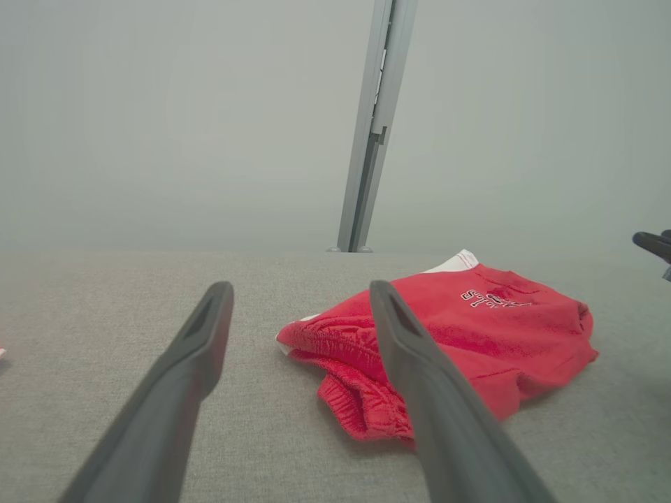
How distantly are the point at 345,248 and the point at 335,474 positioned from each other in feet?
2.029

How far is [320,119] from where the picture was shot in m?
0.648

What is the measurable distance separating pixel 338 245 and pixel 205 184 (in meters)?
0.310

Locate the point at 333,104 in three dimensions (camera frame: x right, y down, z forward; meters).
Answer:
(-0.005, -0.270, 0.641)

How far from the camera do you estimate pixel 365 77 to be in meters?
0.636

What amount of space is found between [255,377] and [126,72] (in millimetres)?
570

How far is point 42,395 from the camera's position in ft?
0.635

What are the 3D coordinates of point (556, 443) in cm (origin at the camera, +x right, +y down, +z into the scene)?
(14.5, 12.7, 22.5)

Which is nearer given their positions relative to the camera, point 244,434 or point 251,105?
point 244,434

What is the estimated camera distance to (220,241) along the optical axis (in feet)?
2.320

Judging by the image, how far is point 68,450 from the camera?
168 mm

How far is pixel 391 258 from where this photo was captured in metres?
0.461

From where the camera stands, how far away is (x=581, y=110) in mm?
751

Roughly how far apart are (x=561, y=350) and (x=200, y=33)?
25.18 inches

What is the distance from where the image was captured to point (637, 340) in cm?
35.6

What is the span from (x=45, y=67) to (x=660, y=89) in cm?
119.0

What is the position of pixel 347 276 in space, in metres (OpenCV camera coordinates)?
(0.013, 0.029, 0.392)

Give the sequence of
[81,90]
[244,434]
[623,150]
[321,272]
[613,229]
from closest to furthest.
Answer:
[244,434]
[321,272]
[81,90]
[623,150]
[613,229]

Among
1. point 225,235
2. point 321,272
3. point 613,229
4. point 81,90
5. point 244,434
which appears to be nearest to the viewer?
point 244,434

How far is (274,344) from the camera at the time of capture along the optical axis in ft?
0.870

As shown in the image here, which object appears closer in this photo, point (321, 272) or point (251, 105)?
point (321, 272)

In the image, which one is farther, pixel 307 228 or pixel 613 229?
pixel 613 229

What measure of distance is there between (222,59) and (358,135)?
27.5 centimetres
